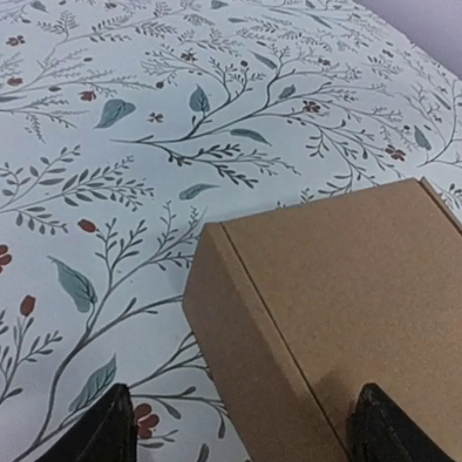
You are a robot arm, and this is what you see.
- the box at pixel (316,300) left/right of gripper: right
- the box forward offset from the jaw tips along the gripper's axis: 35 mm
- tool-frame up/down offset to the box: up: 8 mm
